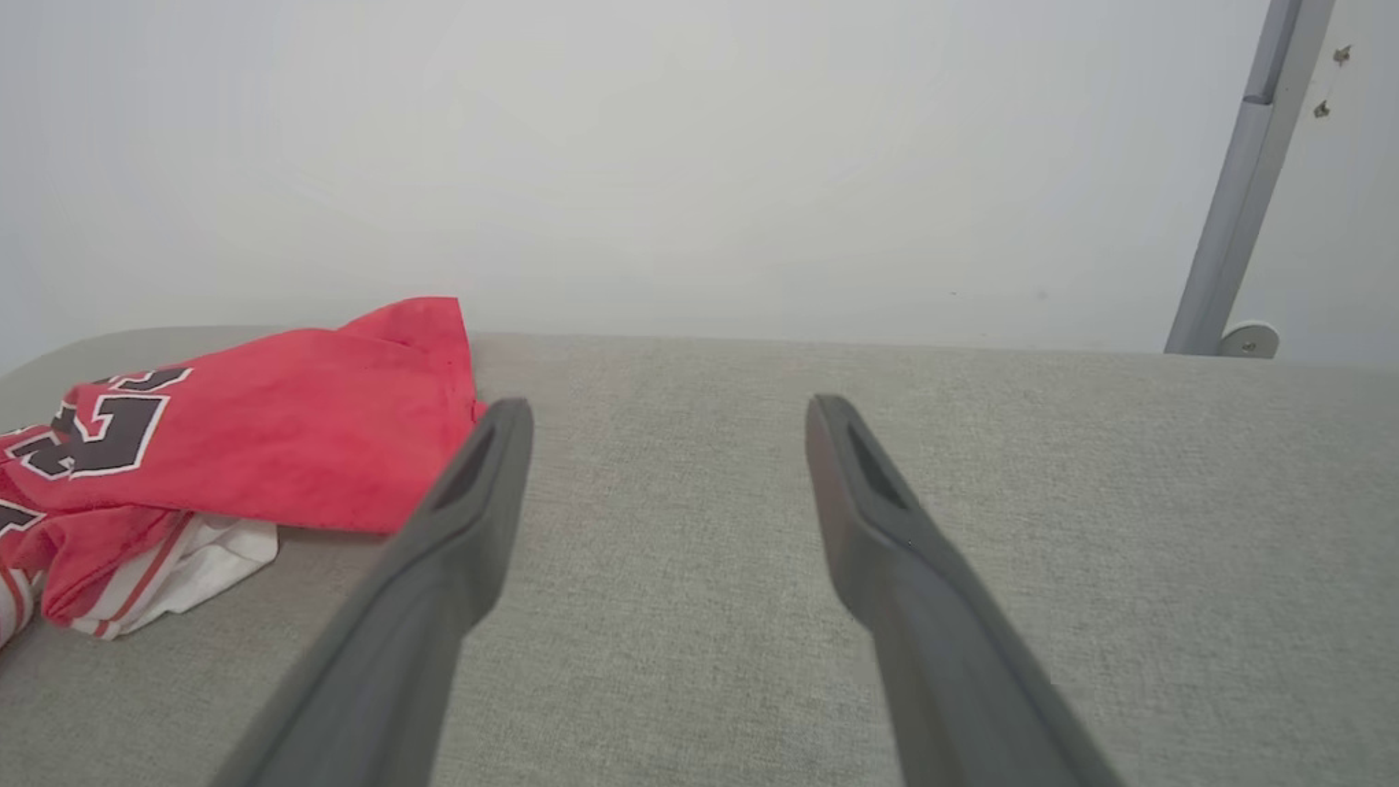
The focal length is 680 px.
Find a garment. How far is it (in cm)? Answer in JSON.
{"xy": [103, 514], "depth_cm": 27.2}
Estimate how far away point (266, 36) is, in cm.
57.6
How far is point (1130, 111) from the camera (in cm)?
47.1
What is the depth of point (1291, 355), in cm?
58.9
